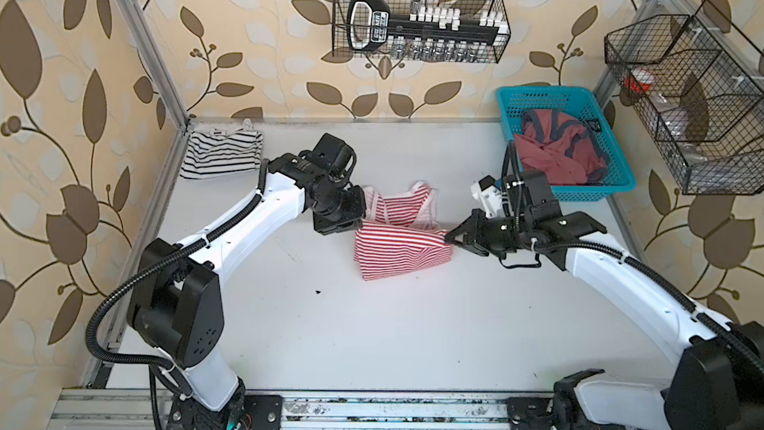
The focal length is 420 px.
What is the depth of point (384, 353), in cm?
91.5
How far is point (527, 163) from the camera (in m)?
1.046
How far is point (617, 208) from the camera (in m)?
1.103
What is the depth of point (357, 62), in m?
1.117
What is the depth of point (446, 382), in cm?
79.7
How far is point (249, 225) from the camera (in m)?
0.520
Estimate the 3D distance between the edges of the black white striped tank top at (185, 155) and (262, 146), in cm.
19.8
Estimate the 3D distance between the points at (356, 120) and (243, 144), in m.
0.341
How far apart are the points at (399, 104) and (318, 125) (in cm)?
24.1
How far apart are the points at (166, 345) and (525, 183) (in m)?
0.540
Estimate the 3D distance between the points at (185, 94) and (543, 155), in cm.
98.4
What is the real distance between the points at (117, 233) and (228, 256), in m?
0.630
